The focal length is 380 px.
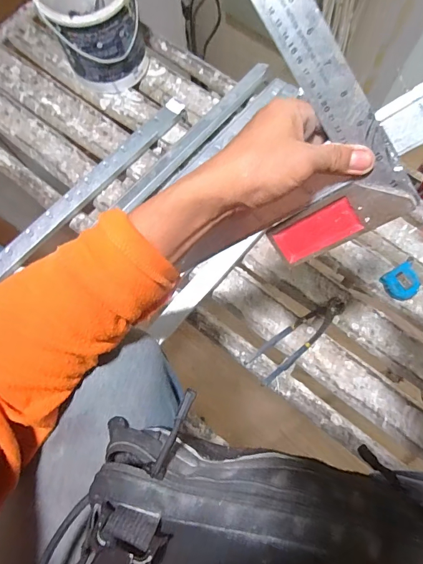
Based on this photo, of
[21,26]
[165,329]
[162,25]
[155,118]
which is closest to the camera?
[165,329]

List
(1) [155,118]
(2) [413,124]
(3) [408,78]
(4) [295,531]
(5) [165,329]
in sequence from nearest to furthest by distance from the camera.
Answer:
(4) [295,531]
(2) [413,124]
(5) [165,329]
(1) [155,118]
(3) [408,78]

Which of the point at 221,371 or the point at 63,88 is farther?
the point at 221,371

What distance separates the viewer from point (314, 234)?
0.335 meters

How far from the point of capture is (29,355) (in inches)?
10.40

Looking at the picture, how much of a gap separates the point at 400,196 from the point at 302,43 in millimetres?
138

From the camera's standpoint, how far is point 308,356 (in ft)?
2.312

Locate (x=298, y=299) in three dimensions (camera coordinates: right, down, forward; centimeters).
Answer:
(17.0, 3.2, 73.1)

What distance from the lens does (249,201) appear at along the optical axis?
28.0 cm

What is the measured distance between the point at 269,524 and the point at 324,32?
1.092ft

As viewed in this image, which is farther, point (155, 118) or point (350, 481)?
point (155, 118)

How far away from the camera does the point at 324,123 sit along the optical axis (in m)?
0.294

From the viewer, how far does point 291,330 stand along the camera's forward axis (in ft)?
2.319

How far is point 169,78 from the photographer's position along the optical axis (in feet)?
2.876

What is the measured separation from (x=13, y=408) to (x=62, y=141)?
72.2 centimetres

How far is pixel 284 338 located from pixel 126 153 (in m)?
0.498

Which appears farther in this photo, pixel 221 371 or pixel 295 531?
pixel 221 371

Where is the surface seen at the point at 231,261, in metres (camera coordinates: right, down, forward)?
(0.039, -0.040, 0.729)

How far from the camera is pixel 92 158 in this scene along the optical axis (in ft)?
2.735

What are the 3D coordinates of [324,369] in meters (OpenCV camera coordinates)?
(0.208, 0.160, 0.695)

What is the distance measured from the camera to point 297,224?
33.8cm

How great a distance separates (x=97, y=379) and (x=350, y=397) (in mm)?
518

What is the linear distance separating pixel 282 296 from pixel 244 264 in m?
0.102
